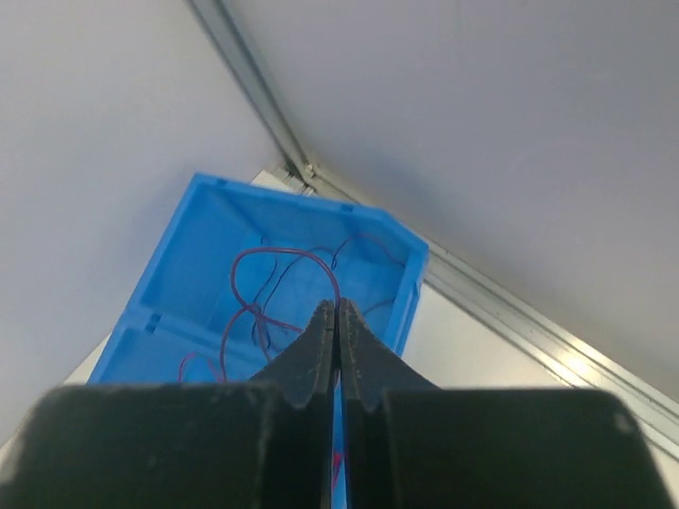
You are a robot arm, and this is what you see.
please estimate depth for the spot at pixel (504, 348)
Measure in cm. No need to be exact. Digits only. 39
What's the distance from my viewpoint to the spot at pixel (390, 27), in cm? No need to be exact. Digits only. 24
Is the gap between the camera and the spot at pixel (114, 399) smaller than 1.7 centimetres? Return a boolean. False
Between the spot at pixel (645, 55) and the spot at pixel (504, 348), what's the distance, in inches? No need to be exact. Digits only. 11
